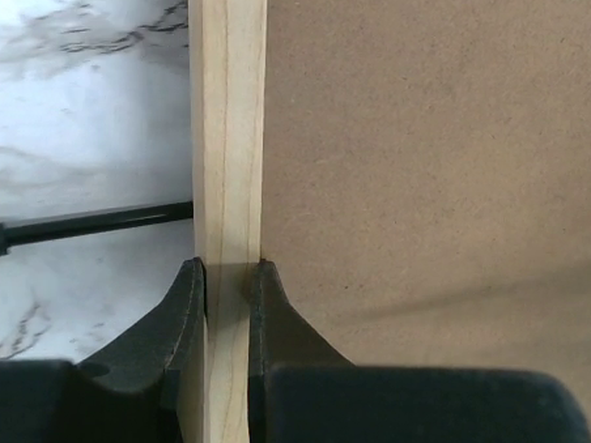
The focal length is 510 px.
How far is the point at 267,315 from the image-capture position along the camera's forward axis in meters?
0.102

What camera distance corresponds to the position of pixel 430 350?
200 millimetres

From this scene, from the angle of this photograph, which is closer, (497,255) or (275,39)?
(275,39)

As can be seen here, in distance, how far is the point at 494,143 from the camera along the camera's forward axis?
6.90 inches

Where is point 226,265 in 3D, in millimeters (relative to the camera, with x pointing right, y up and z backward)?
(-19, -12, -140)

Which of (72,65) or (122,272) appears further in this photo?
(122,272)

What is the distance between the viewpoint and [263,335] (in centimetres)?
9.2

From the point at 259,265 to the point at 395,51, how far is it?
0.075 meters

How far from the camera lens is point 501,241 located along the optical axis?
193 millimetres

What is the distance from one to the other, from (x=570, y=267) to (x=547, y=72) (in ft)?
0.276

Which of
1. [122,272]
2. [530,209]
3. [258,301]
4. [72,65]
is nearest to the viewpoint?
[258,301]

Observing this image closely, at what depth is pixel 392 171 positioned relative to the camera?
165 mm

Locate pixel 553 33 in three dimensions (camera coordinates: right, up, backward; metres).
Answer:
(0.083, 0.061, -0.169)

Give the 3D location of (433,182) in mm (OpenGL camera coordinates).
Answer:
(45, 13, -172)

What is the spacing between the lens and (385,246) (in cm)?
17.4

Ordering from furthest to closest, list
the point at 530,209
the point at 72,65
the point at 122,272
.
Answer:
the point at 530,209 > the point at 122,272 > the point at 72,65

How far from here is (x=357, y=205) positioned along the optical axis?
0.165 meters

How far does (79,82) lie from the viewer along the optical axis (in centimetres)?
13.8

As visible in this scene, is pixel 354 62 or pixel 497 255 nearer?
pixel 354 62

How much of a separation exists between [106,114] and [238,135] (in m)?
0.042

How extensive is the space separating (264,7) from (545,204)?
0.426 feet

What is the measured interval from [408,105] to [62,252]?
0.377 ft

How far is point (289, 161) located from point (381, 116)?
0.103 ft
